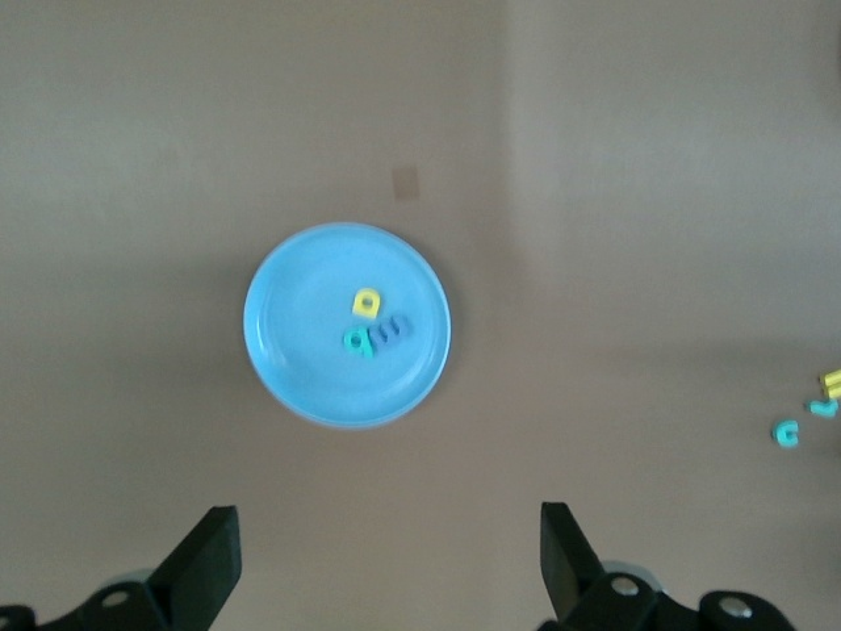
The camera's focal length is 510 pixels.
Does reaching the blue plate @ (343, 367) mean moving the hand left or right? Answer in a sentence.
That's left.
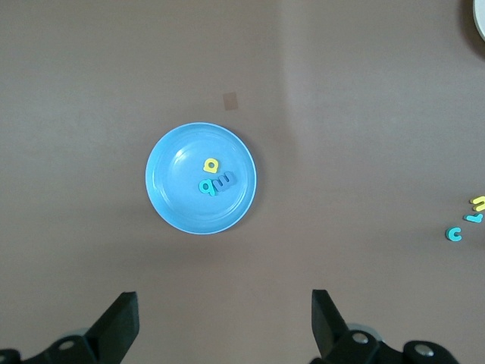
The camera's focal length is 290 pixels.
Does reaching the blue plate @ (180, 189) mean moving the hand left or right? Answer in a sentence.
That's left.
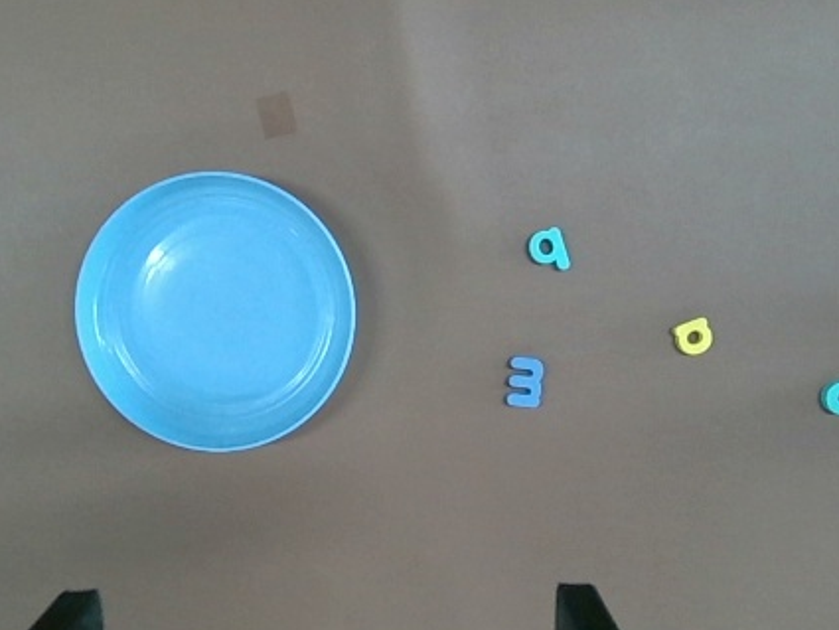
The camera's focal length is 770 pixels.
Does reaching the blue plate @ (214, 285) mean moving the hand left or right? Answer in a sentence.
That's left.
